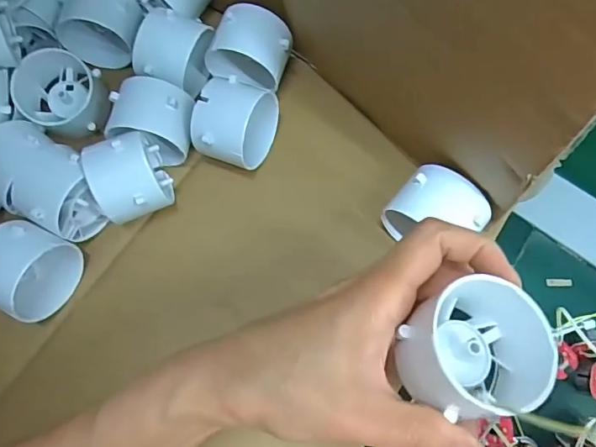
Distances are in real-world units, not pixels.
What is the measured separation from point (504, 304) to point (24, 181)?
0.254 meters

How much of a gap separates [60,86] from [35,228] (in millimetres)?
105

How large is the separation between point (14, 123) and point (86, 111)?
0.041 m

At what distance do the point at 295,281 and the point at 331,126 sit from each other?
0.348 ft

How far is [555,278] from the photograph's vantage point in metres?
0.284

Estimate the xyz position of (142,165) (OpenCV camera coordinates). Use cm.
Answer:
(-8.8, -3.3, 26.8)

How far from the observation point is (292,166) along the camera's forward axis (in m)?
0.306

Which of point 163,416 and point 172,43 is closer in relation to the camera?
point 163,416

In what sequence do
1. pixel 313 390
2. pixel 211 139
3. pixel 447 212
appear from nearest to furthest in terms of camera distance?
pixel 313 390 → pixel 447 212 → pixel 211 139

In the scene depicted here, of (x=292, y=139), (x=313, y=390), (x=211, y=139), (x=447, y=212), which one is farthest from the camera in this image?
(x=292, y=139)

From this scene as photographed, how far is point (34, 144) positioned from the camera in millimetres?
275

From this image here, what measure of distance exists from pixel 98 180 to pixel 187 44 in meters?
0.100

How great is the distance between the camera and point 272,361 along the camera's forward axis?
0.176 meters

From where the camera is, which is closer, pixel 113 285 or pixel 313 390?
pixel 313 390

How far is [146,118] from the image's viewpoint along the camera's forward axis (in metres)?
0.277

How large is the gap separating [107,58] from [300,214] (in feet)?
0.592

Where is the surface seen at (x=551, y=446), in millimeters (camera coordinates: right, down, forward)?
(134, 118, 248)

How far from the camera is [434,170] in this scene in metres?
0.251

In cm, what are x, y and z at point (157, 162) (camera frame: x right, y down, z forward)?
(-8.9, -3.9, 30.3)

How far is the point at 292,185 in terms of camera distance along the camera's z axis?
30.2cm

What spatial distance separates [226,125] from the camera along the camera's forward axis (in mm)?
269

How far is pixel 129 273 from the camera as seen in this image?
0.300 meters

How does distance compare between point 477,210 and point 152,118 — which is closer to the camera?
point 477,210
